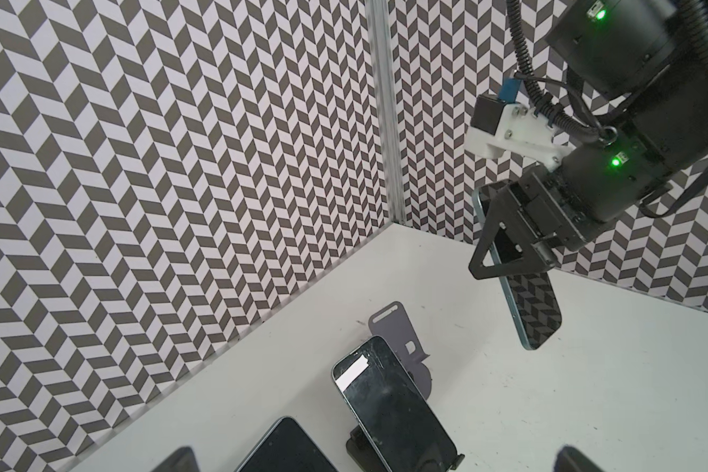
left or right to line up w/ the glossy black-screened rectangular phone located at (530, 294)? Right.
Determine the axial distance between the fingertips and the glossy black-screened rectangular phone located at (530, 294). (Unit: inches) 8.4 inches.
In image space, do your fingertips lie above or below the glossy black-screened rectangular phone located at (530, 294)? Below.
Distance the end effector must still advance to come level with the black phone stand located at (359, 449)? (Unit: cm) 23.9 centimetres.
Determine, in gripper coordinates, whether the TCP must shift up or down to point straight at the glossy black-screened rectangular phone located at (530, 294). Down.
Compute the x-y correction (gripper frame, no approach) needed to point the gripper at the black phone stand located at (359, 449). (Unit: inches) Left 0.2 inches / down 12.2 inches.
